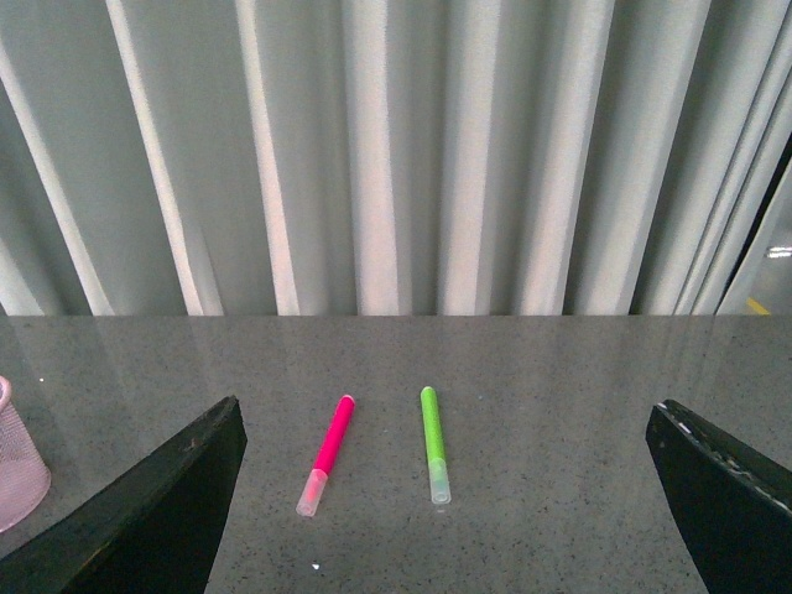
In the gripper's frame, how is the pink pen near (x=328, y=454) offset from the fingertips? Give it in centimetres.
6.9 centimetres left; 26.3 centimetres down; 23.2 centimetres forward
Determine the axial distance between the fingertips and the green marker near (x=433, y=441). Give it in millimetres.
249 millimetres
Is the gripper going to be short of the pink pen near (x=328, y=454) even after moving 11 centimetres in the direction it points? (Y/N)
Y
